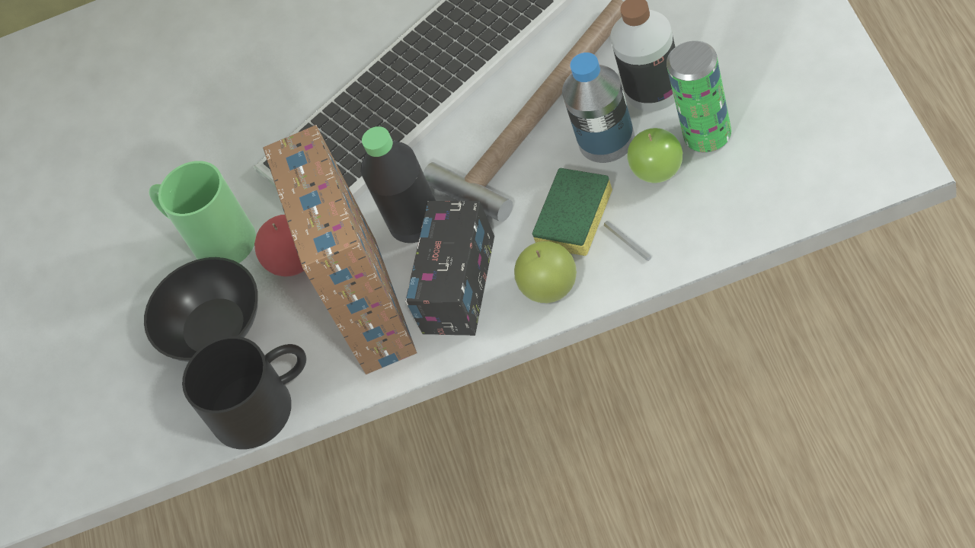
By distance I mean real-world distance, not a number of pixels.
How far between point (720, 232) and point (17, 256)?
0.833m

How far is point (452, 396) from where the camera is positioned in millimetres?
2703

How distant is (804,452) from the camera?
251.0 centimetres

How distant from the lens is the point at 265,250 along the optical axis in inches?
74.34

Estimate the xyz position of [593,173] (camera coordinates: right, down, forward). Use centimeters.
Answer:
(11.6, -10.9, 187.6)

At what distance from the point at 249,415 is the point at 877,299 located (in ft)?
3.925

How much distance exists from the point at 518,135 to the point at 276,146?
31.1cm

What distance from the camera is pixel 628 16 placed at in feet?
6.030

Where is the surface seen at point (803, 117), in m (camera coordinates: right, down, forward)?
(0.345, -0.171, 1.884)

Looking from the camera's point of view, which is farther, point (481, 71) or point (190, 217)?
point (481, 71)

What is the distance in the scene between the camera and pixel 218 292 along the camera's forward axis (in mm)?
1932

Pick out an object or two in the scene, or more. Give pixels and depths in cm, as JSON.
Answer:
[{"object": "bottle", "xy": [597, 109], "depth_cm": 183.7}, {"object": "can", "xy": [699, 96], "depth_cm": 180.3}]

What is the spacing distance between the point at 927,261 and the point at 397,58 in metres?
1.001

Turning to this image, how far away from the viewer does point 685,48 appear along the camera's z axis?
1.801 m

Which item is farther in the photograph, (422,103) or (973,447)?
(973,447)

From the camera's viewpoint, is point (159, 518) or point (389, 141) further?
point (159, 518)

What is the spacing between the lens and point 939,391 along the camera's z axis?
251.2 cm

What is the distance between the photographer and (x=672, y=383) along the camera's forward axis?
2.623 meters
